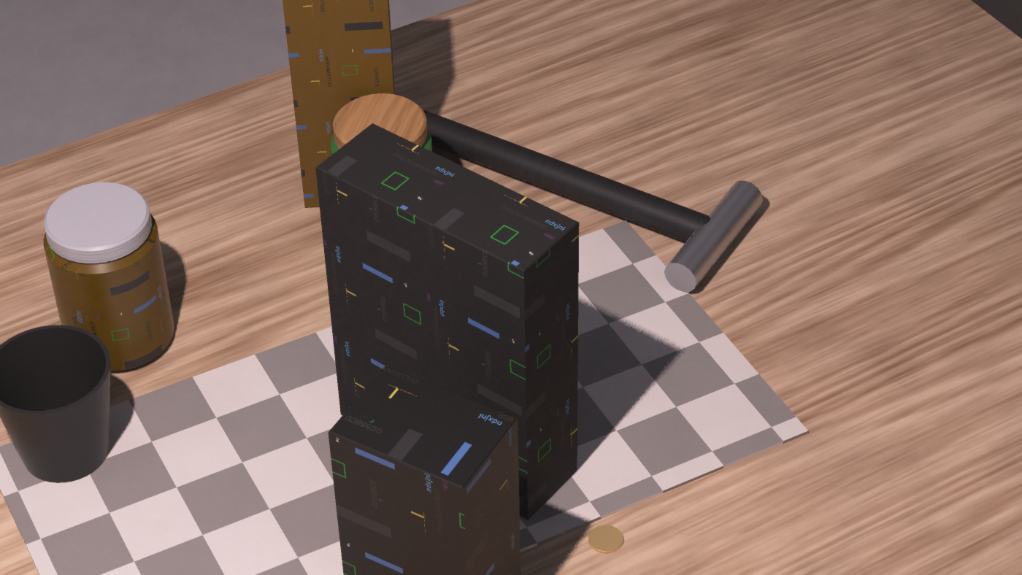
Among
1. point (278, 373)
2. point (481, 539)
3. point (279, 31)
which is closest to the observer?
point (481, 539)

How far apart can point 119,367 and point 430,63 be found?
0.428 metres

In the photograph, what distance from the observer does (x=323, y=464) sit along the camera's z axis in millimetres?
1462

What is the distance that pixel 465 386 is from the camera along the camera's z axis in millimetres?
1377

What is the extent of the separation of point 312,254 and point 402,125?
13.6 cm

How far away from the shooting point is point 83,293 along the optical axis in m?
1.478

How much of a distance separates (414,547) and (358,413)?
91 mm

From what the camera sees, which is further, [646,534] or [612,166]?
[612,166]

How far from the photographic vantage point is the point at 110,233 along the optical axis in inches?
57.67

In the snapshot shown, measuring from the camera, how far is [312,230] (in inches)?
64.84

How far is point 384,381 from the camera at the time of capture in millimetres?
1287

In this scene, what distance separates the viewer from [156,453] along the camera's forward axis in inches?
57.97

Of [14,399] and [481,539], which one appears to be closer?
[481,539]

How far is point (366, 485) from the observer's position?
4.172 feet

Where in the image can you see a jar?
(109, 271)

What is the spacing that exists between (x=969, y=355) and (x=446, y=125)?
452mm

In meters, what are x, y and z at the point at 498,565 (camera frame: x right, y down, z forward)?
(-0.008, 0.173, 1.319)

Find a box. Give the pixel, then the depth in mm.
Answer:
(455, 292), 1325 mm

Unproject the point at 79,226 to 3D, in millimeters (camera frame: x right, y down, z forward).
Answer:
(-299, -42, 1470)
